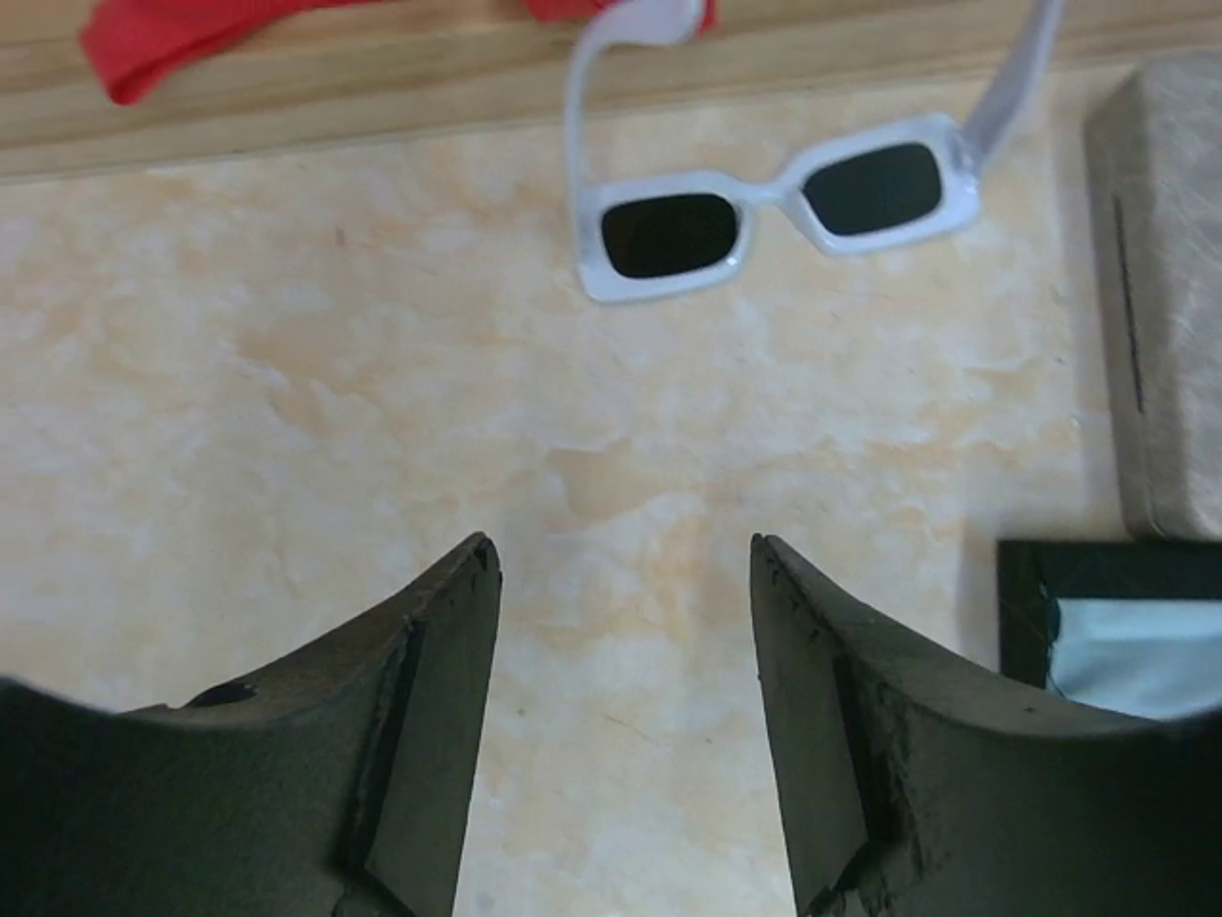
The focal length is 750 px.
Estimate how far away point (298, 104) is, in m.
0.26
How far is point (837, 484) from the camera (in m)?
0.26
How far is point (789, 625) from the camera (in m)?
0.11
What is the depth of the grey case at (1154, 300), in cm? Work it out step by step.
Real span ≈ 15.3 cm
Opposite edges: (1154, 63), (1154, 533)
Span in the image = 533 - 63 = 470 px
Distance = focal length * real span / span in the image = 750 * 15.3 / 470 = 24.4 cm
